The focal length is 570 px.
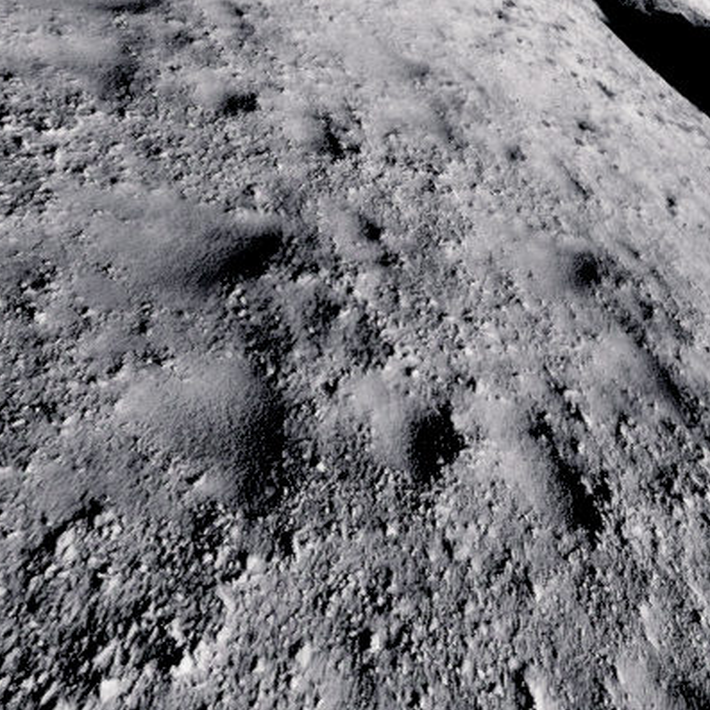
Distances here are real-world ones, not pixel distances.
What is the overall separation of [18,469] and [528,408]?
3.42 meters

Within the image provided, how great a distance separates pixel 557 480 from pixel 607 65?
769 inches

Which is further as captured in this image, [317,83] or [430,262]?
[317,83]

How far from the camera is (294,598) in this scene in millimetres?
2626

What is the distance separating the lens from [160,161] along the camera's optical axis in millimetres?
4714

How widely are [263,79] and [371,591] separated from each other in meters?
5.63

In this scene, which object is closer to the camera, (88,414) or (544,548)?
(88,414)

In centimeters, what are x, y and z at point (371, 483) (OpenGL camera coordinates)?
(7, -74, -329)

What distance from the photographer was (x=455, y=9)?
1229 cm

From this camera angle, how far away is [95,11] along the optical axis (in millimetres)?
5894

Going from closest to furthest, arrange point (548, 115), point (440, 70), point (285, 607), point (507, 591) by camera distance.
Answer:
point (285, 607)
point (507, 591)
point (440, 70)
point (548, 115)

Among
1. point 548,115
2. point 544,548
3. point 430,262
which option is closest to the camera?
point 544,548

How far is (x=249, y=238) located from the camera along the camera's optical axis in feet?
14.6

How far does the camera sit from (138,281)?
12.0 ft

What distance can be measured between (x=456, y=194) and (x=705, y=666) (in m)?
4.86

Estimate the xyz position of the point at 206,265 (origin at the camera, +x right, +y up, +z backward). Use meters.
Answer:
(-1.08, 0.64, -4.03)

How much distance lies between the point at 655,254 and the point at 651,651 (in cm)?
602

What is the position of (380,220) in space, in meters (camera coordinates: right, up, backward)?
(0.19, 1.24, -5.46)

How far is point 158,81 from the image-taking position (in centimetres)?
551

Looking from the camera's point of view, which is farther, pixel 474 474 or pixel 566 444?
pixel 566 444

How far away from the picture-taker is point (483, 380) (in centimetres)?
441

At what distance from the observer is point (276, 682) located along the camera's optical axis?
92.2 inches

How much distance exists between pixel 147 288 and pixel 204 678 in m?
2.38
